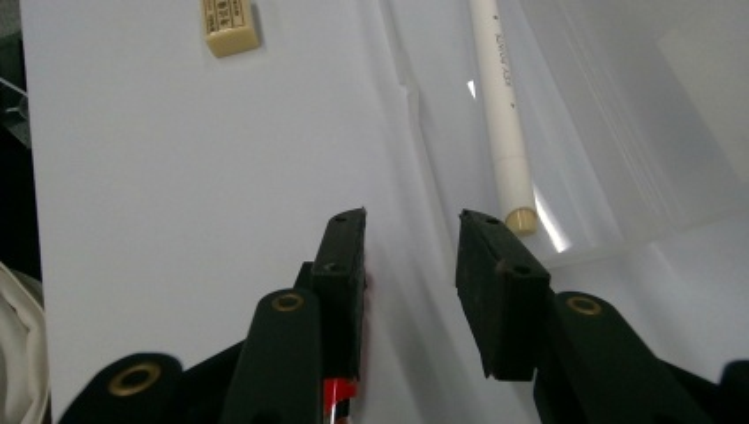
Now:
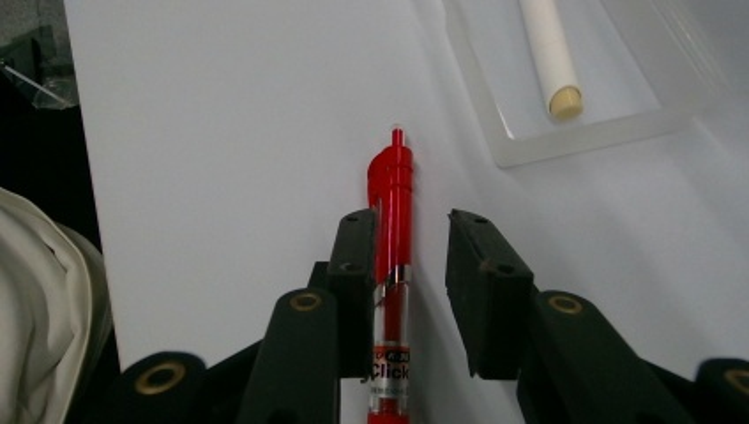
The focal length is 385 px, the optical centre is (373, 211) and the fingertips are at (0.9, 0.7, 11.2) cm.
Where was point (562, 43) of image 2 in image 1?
[520, 158]
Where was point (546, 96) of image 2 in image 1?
[503, 212]
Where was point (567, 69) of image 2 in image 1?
[523, 189]
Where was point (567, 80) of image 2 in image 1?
[523, 202]
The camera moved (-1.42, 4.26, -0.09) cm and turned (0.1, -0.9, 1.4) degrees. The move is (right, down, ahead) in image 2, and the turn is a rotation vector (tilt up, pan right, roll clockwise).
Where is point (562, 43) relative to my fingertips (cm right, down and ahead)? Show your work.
Match in image 1: (520, 158)
Lens distortion: small
Without the rotation = (520, 158) rotated by (-0.1, 0.9, -1.4) degrees = (526, 155)
Shift in y = 155 - 43 = 112 px
Pixels from centre = 155 - 211 = -56 px
Depth = (focal length * move down - pixels from centre * move ahead) / shift = (385 * 4.26 - (-56) * (-0.09)) / 112 = (1640.1 - 5.04) / 112 = 1635.06 / 112 = 14.6 cm
Right of the camera = (x - centre x) * depth / focal length = (562 - 373) * 14.6 / 385 = 7.2 cm
Down from the camera = (y - centre y) * depth / focal length = (43 - 211) * 14.6 / 385 = -6.4 cm
From the fingertips = (right, down, depth) - fingertips = (7.2, -6.4, 14.6) - (0.9, 0.7, 11.2) = (6.3, -7.1, 3.4) cm
Between the fingers? no
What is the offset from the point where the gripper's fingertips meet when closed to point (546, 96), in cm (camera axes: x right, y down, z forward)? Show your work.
Match in image 1: (503, 212)
Lens distortion: small
Without the rotation = (503, 212) rotated by (-0.1, 0.9, -1.4) degrees = (510, 209)
Shift in y = 209 - 96 = 113 px
Pixels from centre = 209 - 211 = -2 px
Depth = (focal length * move down - pixels from centre * move ahead) / shift = (385 * 4.26 - (-2) * (-0.09)) / 113 = (1640.1 - 0.18) / 113 = 1639.92 / 113 = 14.5 cm
Right of the camera = (x - centre x) * depth / focal length = (546 - 373) * 14.5 / 385 = 6.5 cm
Down from the camera = (y - centre y) * depth / focal length = (96 - 211) * 14.5 / 385 = -4.3 cm
From the fingertips = (right, down, depth) - fingertips = (6.5, -4.3, 14.5) - (0.9, 0.7, 11.2) = (5.6, -5.0, 3.3) cm
Between the fingers? no
